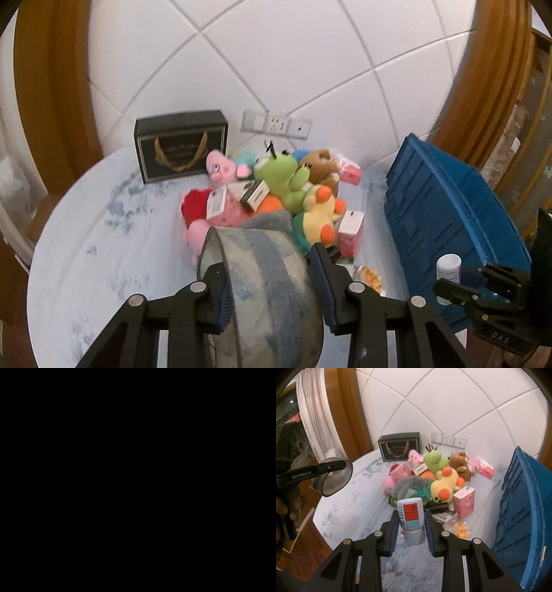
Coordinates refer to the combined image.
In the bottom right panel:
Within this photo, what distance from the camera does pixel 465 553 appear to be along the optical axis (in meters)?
0.062

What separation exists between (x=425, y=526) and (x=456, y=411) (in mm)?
625

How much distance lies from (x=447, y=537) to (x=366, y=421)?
937mm

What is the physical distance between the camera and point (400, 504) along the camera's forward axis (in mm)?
105

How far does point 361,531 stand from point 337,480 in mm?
241

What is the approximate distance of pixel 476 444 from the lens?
1.799 feet

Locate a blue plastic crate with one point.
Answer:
[526,506]

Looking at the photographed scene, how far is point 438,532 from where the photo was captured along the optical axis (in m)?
0.081

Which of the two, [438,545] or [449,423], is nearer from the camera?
[438,545]

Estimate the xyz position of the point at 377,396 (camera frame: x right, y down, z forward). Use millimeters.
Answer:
(-264, -615, 540)

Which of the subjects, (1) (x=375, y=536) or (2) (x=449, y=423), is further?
(2) (x=449, y=423)

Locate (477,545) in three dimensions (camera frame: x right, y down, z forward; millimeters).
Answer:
(46, 46, 58)

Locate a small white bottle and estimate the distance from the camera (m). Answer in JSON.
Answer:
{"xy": [411, 514], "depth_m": 0.102}

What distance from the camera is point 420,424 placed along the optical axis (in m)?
0.603

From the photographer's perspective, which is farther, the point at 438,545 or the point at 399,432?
the point at 399,432

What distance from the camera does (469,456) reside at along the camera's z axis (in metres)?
0.614

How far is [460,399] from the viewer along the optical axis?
41.7 centimetres

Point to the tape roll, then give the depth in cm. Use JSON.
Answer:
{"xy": [335, 478], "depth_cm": 19.0}

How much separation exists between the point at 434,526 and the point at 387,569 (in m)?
0.322

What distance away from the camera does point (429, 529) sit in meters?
0.088
